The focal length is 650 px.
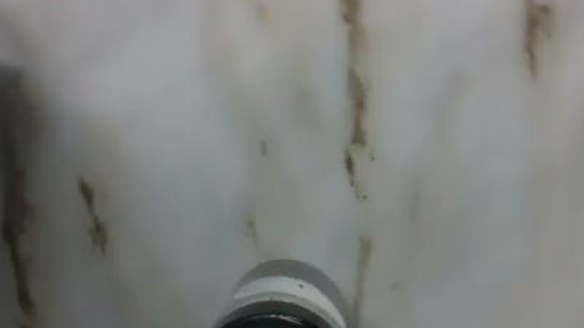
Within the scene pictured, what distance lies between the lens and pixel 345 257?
35.0 centimetres

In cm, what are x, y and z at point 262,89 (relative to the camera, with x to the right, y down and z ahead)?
(-1.6, -3.9, 34.8)

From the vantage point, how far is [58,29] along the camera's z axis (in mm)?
353

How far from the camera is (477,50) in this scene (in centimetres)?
34.0

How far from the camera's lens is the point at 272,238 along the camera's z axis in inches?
13.86

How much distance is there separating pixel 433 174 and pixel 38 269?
221 mm

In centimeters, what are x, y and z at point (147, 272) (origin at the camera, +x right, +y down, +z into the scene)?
(-7.9, 5.9, 35.7)

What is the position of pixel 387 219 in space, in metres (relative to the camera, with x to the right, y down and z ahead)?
(0.050, 0.030, 0.348)

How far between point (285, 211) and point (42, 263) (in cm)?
13.8

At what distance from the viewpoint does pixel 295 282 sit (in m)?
0.304

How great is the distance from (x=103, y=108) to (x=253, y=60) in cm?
8.5

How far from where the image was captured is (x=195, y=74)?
13.76 inches

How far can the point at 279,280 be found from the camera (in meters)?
0.303

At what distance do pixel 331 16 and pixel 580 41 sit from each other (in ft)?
0.413

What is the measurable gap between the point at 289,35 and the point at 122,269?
0.155 metres

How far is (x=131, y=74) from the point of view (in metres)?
0.351

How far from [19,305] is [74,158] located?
3.48 inches

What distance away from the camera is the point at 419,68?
34.2 cm
